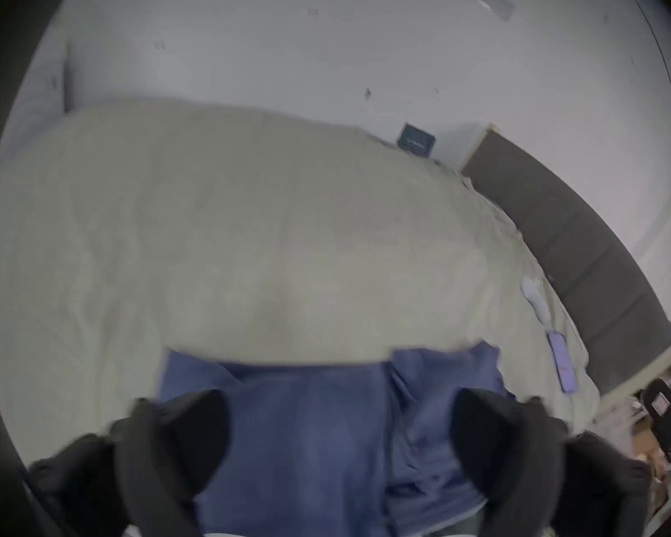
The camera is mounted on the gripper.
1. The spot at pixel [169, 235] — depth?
27.4 cm
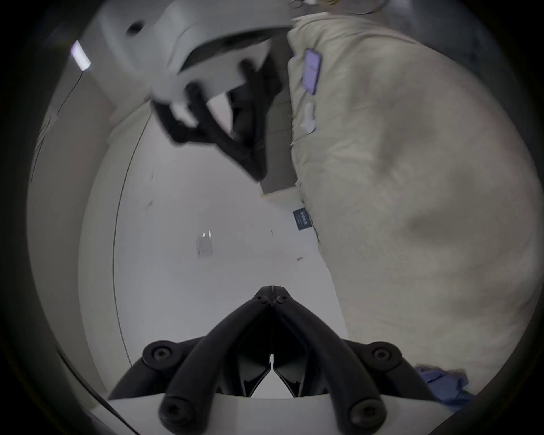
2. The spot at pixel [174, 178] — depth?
172.0 cm
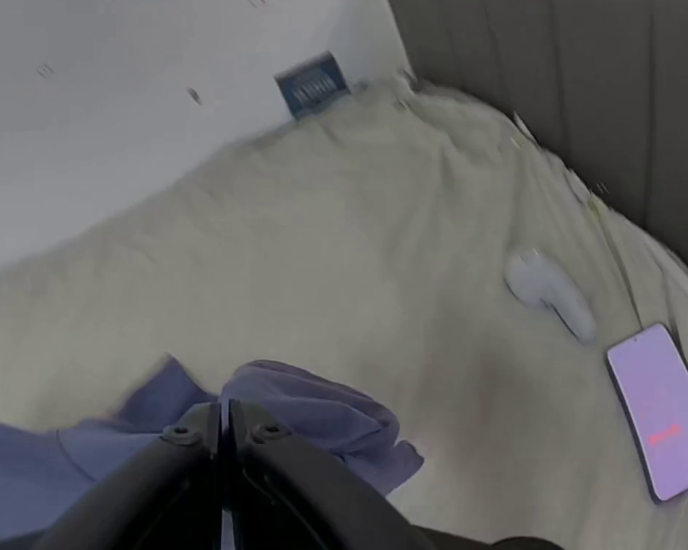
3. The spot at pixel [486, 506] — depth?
33.8 cm
